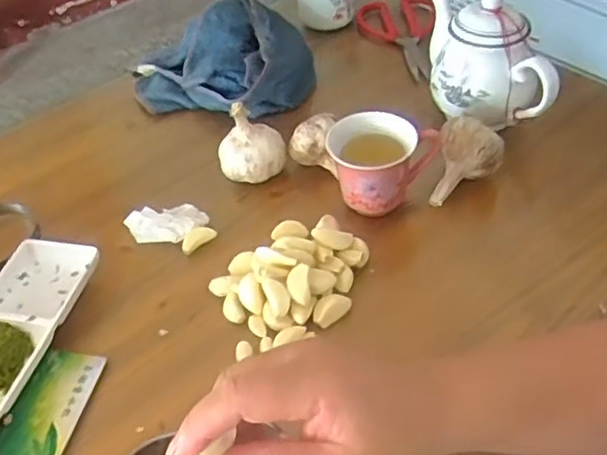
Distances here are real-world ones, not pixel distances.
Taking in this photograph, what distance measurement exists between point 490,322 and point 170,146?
0.371m

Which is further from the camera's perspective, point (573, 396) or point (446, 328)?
point (446, 328)

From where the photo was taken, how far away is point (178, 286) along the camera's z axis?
528 millimetres

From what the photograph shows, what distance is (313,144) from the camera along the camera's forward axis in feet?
1.879

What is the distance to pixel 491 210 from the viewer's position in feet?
1.790

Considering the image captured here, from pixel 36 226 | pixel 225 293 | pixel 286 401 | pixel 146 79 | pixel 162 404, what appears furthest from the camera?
pixel 146 79

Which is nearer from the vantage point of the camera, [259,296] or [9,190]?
[259,296]

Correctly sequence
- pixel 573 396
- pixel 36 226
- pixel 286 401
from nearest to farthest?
pixel 286 401 < pixel 573 396 < pixel 36 226

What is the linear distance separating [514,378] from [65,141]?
1.764 feet

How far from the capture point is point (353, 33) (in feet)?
2.535

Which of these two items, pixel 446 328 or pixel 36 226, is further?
pixel 36 226

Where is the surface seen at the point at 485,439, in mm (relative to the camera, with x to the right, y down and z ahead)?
(101, 118, 354)

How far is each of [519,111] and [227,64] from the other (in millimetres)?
298

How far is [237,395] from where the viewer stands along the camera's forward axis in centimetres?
30.2

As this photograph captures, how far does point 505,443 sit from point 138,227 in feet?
1.123

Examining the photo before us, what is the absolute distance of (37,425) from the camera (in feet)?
1.466

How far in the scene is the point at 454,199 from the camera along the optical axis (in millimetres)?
553

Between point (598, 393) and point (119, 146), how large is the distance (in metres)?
0.513

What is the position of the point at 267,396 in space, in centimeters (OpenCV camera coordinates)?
(-1.7, 8.0, 30.3)

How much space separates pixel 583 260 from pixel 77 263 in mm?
409

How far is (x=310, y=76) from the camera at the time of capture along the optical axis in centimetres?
67.7

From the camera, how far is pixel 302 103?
0.672 meters

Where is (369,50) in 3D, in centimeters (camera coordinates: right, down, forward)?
(7.9, -21.2, 76.5)
